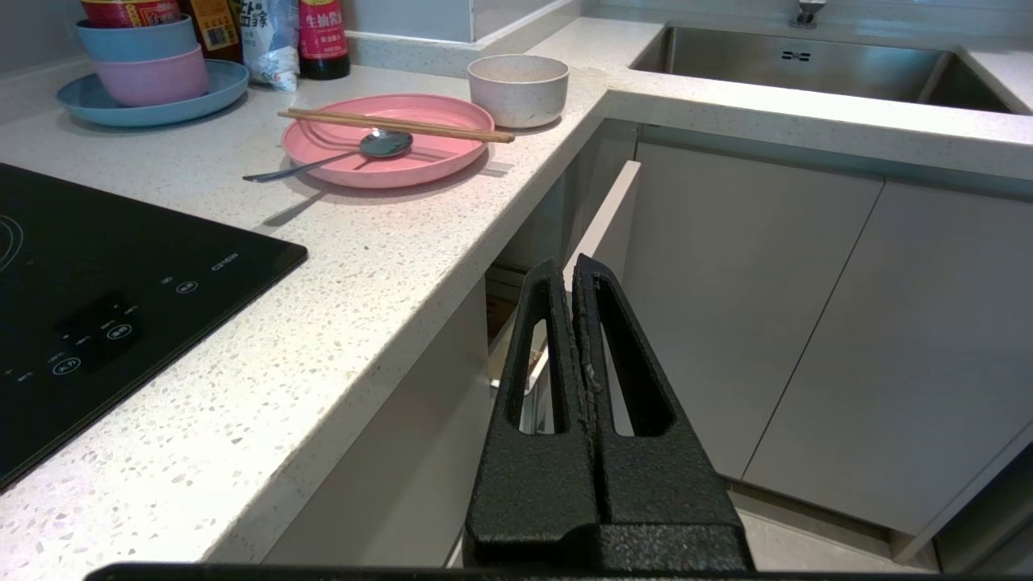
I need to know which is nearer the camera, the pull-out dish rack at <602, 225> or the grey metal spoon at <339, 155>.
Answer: It looks like the grey metal spoon is nearer.
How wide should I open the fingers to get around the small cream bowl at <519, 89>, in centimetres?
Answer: About 10.6 cm, judging by the image.
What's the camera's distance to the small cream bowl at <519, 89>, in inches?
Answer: 21.7 in.
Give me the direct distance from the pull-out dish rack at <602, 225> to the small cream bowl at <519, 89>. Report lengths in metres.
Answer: Estimated: 0.170 m.
